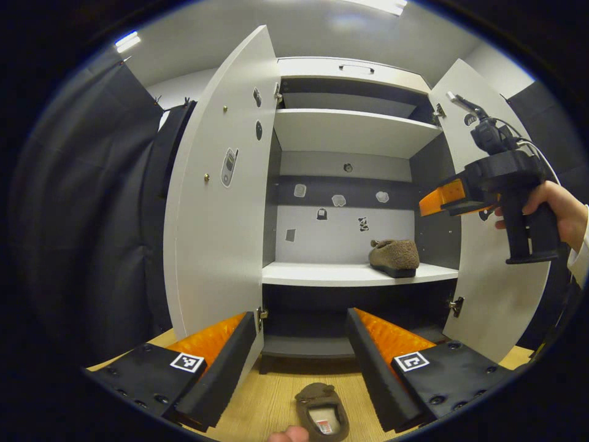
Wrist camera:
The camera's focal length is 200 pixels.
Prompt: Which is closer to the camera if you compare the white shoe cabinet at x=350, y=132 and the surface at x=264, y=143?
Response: the surface at x=264, y=143

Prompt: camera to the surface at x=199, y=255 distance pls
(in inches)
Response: 7.1 inches

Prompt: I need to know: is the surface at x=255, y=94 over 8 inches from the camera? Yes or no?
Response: yes

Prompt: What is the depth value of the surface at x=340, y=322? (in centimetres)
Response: 52.7 centimetres

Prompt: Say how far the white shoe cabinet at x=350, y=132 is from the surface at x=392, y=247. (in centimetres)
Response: 49.6 centimetres

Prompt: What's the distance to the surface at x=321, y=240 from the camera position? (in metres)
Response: 0.772 metres

